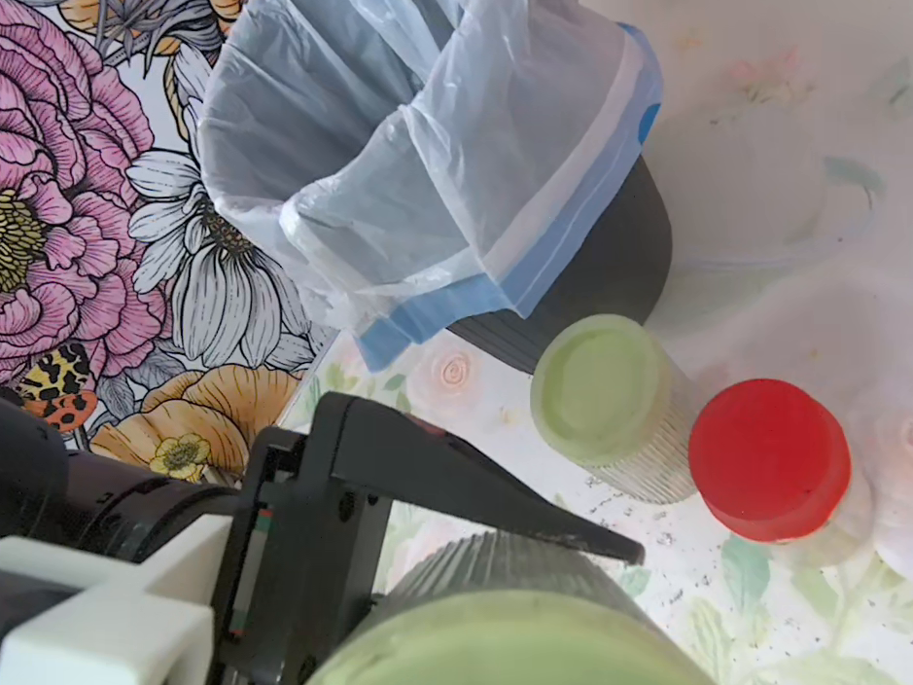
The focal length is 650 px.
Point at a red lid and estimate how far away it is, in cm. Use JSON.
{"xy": [773, 469], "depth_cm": 30.0}
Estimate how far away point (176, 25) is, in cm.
56.2
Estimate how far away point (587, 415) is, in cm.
36.0
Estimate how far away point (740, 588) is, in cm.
41.3
